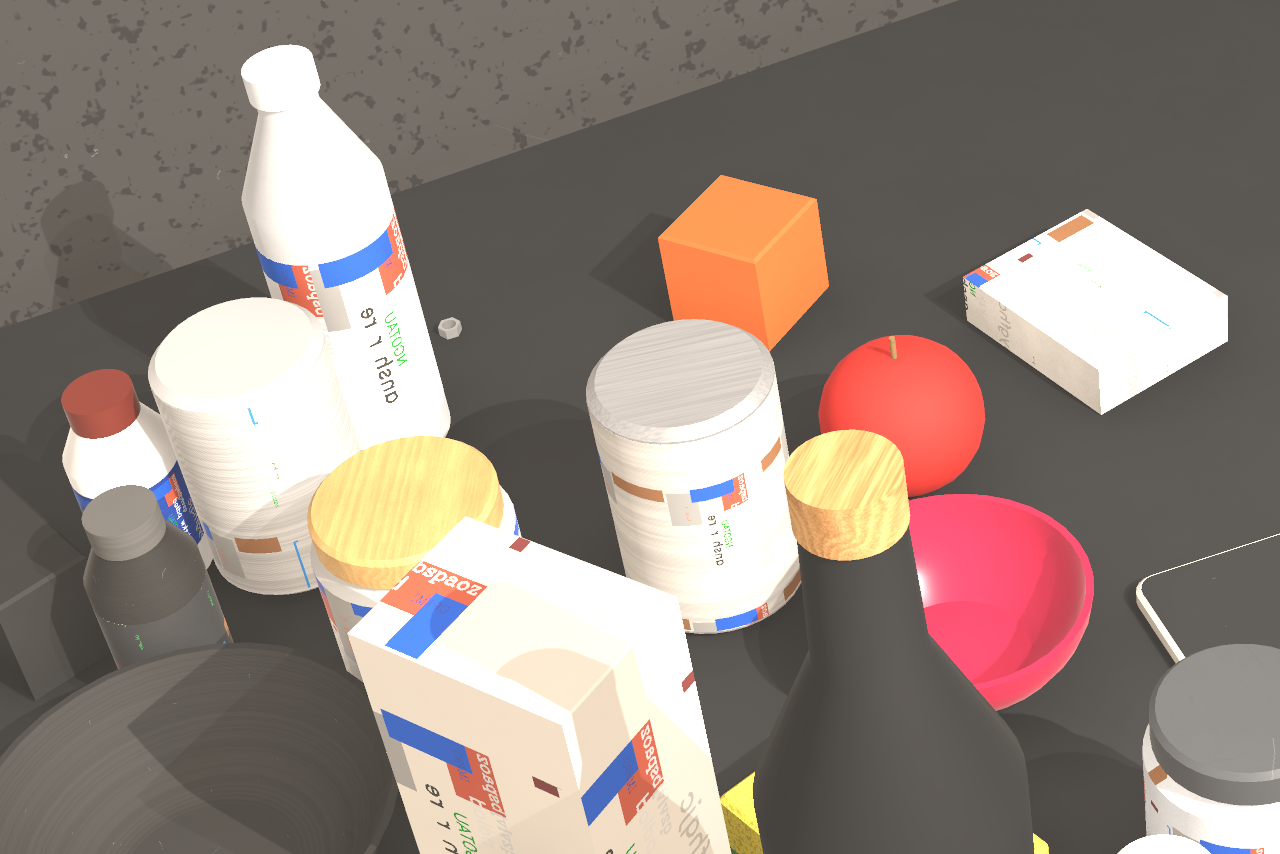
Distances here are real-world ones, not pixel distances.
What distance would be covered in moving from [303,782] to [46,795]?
0.324 feet

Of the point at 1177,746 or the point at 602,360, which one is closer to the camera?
the point at 1177,746

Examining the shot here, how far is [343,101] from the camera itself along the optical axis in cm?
130.6

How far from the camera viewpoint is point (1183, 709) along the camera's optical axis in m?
0.804

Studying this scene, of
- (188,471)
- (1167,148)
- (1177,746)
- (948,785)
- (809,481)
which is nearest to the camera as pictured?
(809,481)

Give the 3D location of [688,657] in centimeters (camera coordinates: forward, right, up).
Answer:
(81.3, 1.6, -7.4)

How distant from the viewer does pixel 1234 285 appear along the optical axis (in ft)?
3.722

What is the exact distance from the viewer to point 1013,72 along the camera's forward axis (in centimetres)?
129.6

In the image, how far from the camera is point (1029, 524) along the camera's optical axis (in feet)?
3.242

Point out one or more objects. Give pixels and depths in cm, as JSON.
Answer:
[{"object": "box", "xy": [1096, 310], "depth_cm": 109.4}, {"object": "cube", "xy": [745, 258], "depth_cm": 112.1}]

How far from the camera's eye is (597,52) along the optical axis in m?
1.343

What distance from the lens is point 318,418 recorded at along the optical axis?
3.386 ft

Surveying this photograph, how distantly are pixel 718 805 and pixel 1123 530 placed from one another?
0.833 feet

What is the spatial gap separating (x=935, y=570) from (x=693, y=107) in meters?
0.395

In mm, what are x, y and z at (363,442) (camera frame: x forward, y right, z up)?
(1118, -123, -7)

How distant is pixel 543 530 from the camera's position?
1.083 metres

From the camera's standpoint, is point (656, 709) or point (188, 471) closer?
point (656, 709)

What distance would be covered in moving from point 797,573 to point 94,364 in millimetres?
401
